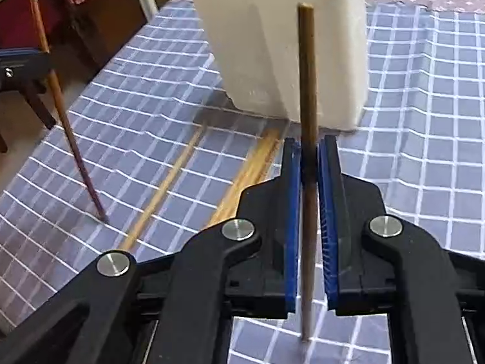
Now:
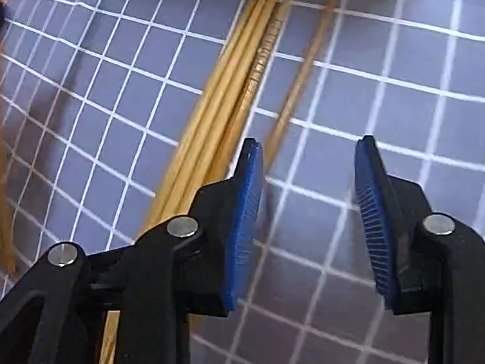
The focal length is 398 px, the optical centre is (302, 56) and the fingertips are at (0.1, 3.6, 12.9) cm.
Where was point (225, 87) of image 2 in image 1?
[246, 180]
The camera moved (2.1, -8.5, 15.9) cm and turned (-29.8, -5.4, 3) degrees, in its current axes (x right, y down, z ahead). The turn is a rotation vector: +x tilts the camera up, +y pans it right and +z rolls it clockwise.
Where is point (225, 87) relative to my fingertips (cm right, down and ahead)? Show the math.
Match in image 1: (246, 180)
Lens distortion: too large to triangulate
Estimated depth ≈ 18.1 cm
Right of the camera = (x − centre x) × depth ÷ focal length = (225 − 302) × 18.1 ÷ 398 = -3.5 cm
Down from the camera = (y − centre y) × depth ÷ focal length = (87 − 56) × 18.1 ÷ 398 = 1.4 cm
From the fingertips = (right, down, depth) − fingertips = (-3.5, 1.4, 18.1) − (0.1, 3.6, 12.9) = (-3.6, -2.2, 5.2) cm
Would the fingertips close on that exact spot? no
